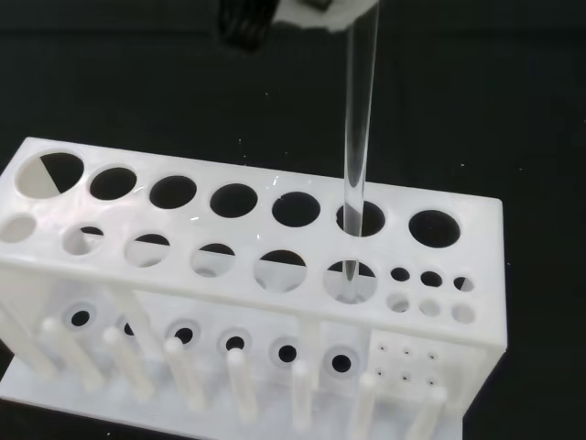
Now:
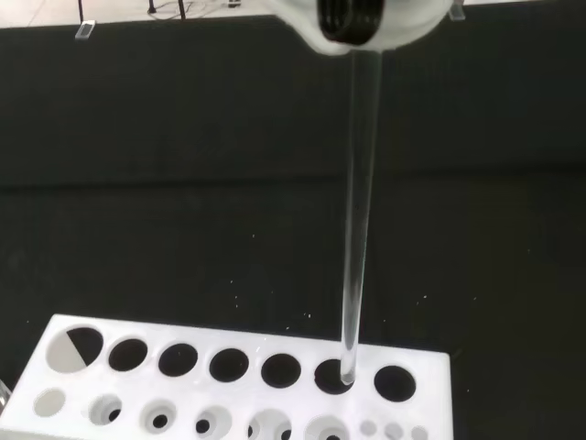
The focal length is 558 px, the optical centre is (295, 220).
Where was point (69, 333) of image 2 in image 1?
[43, 158]
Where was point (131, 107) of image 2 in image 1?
out of view
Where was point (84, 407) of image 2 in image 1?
[58, 235]
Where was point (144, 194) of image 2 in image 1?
[143, 45]
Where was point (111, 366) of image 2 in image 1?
[92, 194]
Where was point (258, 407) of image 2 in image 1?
[268, 246]
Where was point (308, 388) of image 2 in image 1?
[328, 228]
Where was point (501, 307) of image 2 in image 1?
[549, 181]
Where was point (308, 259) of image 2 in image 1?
[328, 123]
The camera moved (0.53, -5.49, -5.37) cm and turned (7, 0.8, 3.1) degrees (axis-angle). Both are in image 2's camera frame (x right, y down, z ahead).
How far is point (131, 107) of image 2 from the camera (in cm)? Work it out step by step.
In image 1: out of view, so can't triangulate
Depth ≈ 62.7 cm
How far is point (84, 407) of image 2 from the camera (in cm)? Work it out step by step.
In image 1: (58, 235)
Lens distortion: small
Without the rotation = (58, 235) rotated by (-7, -0.8, -3.1) degrees = (49, 317)
Shift in y = 317 - 407 = -90 px
Pixels from centre = 317 - 220 = 97 px
Depth = (focal length × move down - pixels from centre × move ahead) / shift = (558 × (-5.49) - 97 × (-5.37)) / (-90) = (-3063.42 - (-520.89)) / (-90) = -2542.53 / (-90) = 28.3 cm
